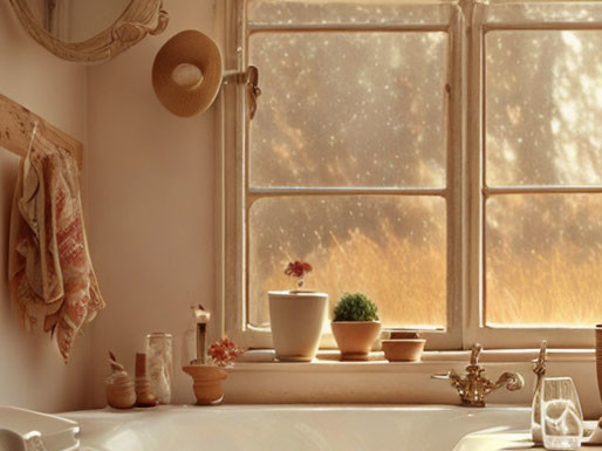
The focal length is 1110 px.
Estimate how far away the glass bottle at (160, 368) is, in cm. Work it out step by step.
Edge pixels: (159, 332), (159, 404)
Physical span: about 23.7 cm
Span in the image = 404 - 332 = 72 px
Depth = focal length * physical span / span in the image = 1110 * 23.7 / 72 = 365.4 cm
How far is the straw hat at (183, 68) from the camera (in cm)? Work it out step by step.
Edge pixels: (187, 29), (187, 118)
Physical span: about 30.0 cm
Span in the image = 118 - 29 = 89 px
Depth = focal length * physical span / span in the image = 1110 * 30.0 / 89 = 374.2 cm
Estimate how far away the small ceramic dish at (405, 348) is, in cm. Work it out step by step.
Edge pixels: (381, 349), (424, 349)
Physical span: about 14.4 cm
Span in the image = 424 - 381 = 43 px
Depth = focal length * physical span / span in the image = 1110 * 14.4 / 43 = 371.7 cm
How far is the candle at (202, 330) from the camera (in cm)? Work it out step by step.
Edge pixels: (200, 304), (203, 364)
Physical span: about 20.1 cm
Span in the image = sqrt((203 - 200)^2 + (364 - 304)^2) = 60 px
Depth = focal length * physical span / span in the image = 1110 * 20.1 / 60 = 371.9 cm
